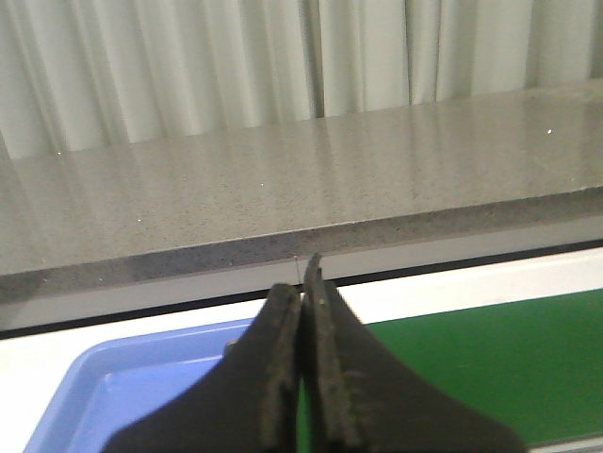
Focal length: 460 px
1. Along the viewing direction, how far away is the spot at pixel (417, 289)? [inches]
23.2 in
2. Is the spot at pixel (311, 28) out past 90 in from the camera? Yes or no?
no
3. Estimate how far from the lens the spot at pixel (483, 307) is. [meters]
0.445 m
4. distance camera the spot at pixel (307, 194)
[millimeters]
695 mm
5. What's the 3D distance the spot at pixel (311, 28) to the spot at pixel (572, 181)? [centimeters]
67.7 cm
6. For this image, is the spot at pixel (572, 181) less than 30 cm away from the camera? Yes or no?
no
